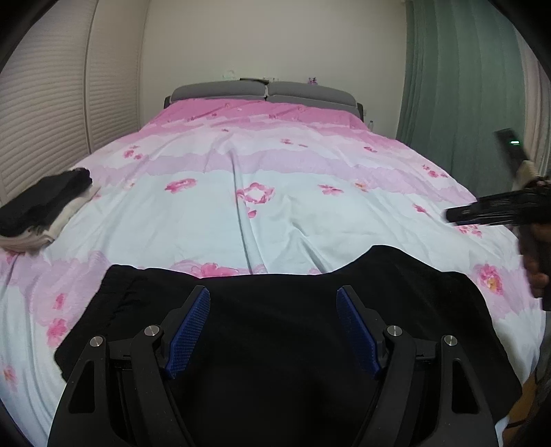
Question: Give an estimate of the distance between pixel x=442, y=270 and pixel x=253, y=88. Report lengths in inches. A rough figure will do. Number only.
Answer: 78

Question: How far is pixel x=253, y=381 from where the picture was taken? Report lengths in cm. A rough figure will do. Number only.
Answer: 15

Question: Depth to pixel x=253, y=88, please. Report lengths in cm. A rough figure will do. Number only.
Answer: 161

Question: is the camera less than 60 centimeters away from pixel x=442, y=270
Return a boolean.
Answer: true

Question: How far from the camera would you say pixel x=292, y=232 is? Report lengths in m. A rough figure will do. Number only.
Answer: 0.32

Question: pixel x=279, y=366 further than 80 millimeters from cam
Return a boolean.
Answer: true

